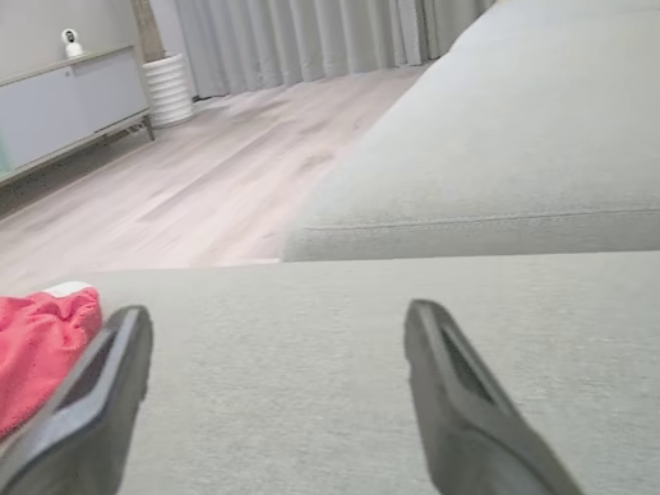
Please report the distance between the lens and pixel (247, 7).
Options: 8.69 m | 4.03 m | 40.37 m | 18.73 m
Answer: 4.03 m
Please report the distance between the lens and pixel (217, 176).
Options: 1.55 m | 2.35 m | 1.02 m
Answer: 2.35 m
Please report the distance between the lens and pixel (563, 64).
Options: 1.01 m | 1.86 m | 3.44 m | 0.55 m
Answer: 1.01 m
Please report the distance between the lens and pixel (587, 370).
Options: 0.30 m | 0.53 m | 0.17 m | 0.94 m
Answer: 0.30 m
